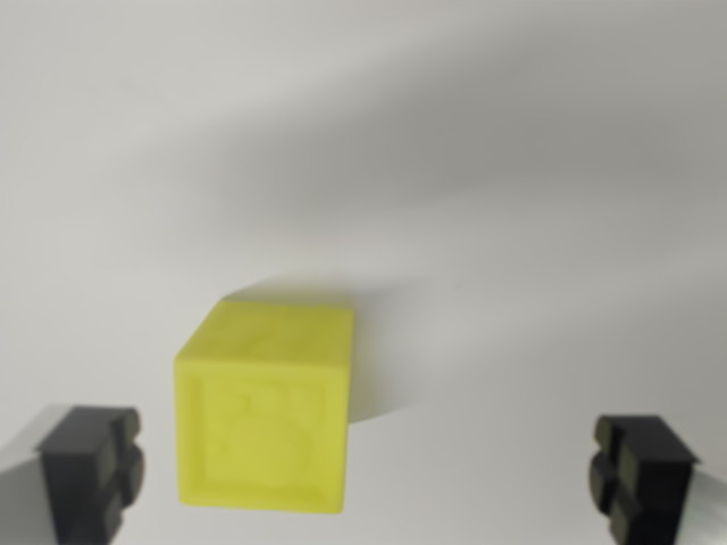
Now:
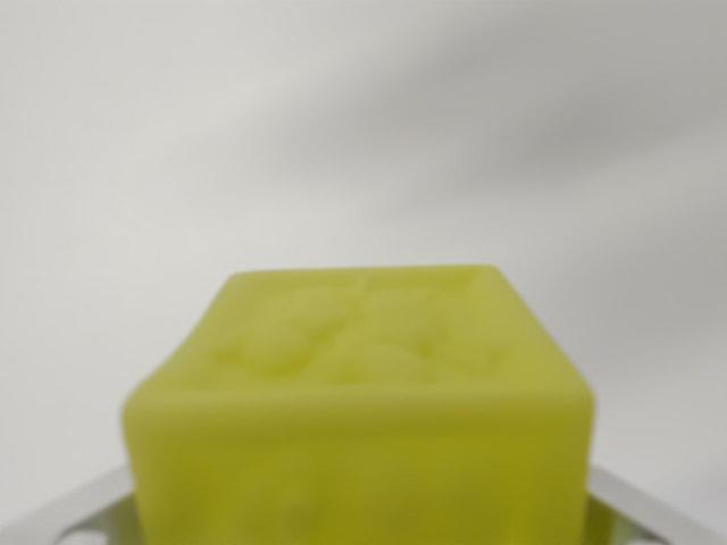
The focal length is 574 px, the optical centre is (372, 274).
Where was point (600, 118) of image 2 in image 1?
[598, 281]
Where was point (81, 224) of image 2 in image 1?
out of view
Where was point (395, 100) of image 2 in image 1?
[318, 234]
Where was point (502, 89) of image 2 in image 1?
[467, 232]
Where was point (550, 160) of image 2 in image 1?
[526, 328]
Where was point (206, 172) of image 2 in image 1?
[48, 306]
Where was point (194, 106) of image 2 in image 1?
[33, 218]
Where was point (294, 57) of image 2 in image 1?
[177, 165]
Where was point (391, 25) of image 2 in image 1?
[316, 135]
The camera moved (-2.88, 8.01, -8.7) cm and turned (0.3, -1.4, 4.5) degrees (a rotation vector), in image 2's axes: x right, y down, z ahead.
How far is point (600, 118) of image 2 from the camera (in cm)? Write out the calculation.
Same point in image 1: (598, 281)
Lens distortion: small
Without the rotation = (598, 281) rotated by (-0.3, 1.4, -4.5) degrees = (614, 266)
Parallax in y = 266 - 118 = 148 px
Pixels from centre = 266 - 274 = -8 px
Depth = (focal length × move down - pixels from centre × move ahead) / parallax = (574 × 8.01 - (-8) × (-8.7)) / 148 = (4597.74 - 69.6) / 148 = 4528.14 / 148 = 30.6 cm
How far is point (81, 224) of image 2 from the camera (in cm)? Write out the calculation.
Same point in image 1: out of view, so can't triangulate
Depth ≈ 32.6 cm
